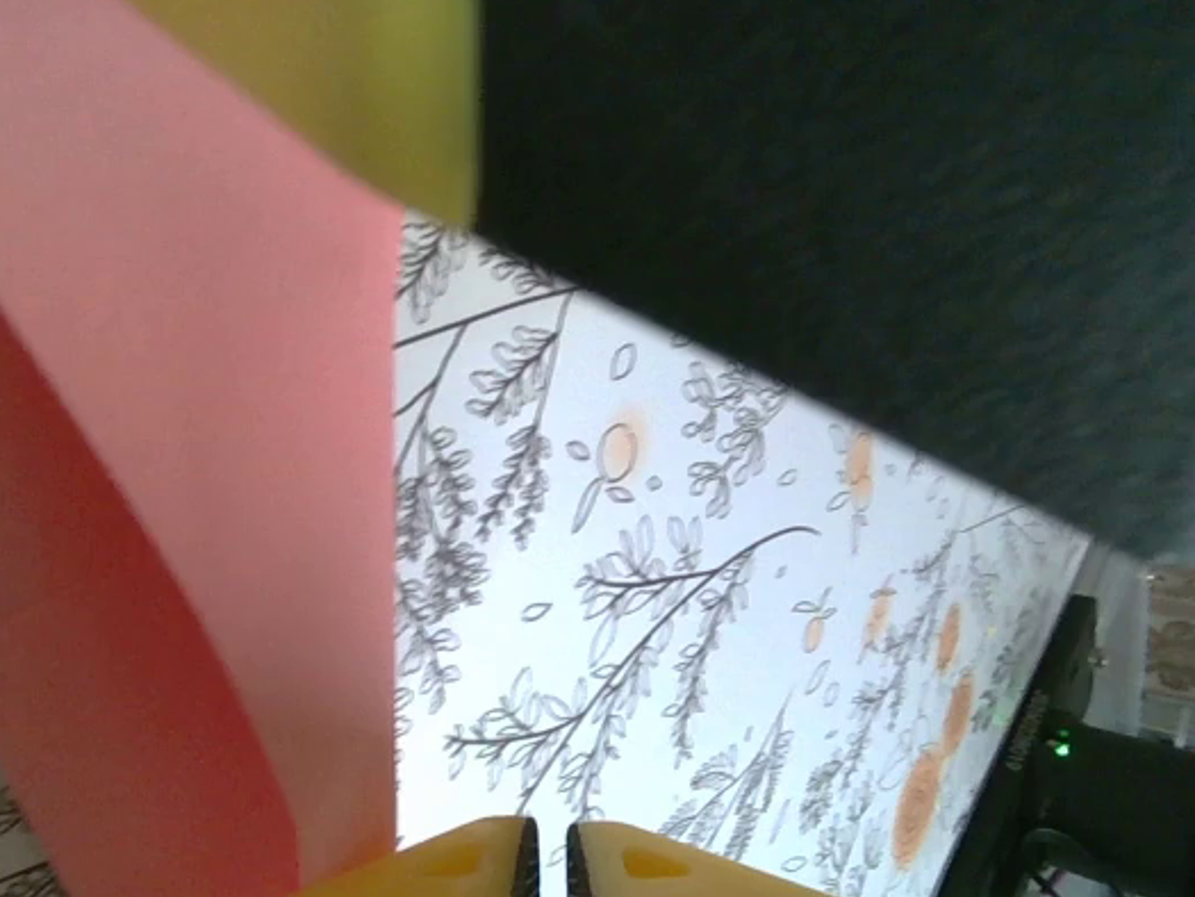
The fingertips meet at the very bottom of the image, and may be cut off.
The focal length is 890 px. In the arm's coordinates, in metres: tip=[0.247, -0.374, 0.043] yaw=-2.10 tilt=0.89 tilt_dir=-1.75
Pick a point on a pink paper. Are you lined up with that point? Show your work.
Pink paper: at (180, 260)
Going straight down, the gripper lands at: (408, 792)
Error right in the image ≈ -0.023 m
Error up in the image ≈ 0.062 m
Image right, in the arm's axes = (cos(yaw), sin(yaw)) = (cos(-2.10), sin(-2.10)) = (-0.505, -0.863)
Image up, in the arm's axes = (-sin(yaw), cos(yaw)) = (0.863, -0.505)
Move = error right × image right + error up × image up = -0.023 × (-0.505, -0.863) + 0.062 × (0.863, -0.505) = (0.065, -0.011) m
Goal = tip + move = (0.247, -0.374) + (0.065, -0.011) = (0.312, -0.385) m
Length of the move = √(0.065² + (-0.011)²) = 0.066 m
Lined up (within 0.02 m)? 0.066 ≥ 0.02, so no
